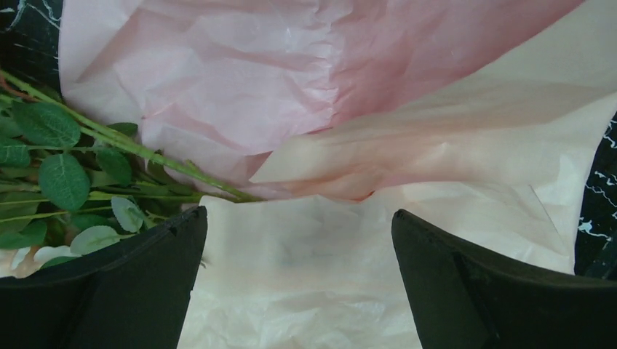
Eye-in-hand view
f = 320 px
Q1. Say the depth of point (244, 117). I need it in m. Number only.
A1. 0.227

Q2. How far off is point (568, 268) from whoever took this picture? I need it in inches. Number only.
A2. 7.8

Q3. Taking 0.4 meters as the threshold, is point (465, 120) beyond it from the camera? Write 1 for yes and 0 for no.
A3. 0

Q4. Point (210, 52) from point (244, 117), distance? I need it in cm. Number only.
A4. 4.9

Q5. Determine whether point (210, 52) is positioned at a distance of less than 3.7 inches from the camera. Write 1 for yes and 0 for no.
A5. 0

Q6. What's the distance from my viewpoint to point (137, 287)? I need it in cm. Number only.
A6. 8.8

